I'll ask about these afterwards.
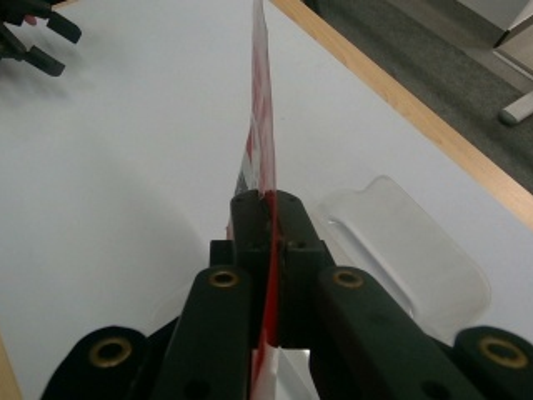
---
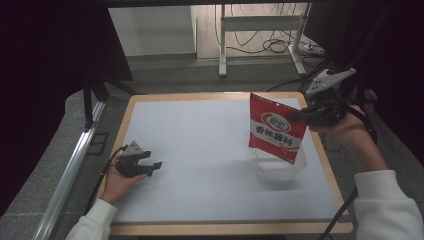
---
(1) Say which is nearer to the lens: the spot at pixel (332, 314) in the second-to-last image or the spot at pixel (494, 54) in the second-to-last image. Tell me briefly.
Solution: It's the spot at pixel (332, 314) in the second-to-last image.
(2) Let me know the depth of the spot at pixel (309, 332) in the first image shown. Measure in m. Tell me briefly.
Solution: 0.08 m or so.
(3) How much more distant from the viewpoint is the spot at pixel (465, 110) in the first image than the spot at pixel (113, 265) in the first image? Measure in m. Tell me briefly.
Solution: The spot at pixel (465, 110) in the first image is farther by 1.02 m.
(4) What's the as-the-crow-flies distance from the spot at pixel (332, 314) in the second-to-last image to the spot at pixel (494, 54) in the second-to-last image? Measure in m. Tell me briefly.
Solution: It comes to 1.81 m.
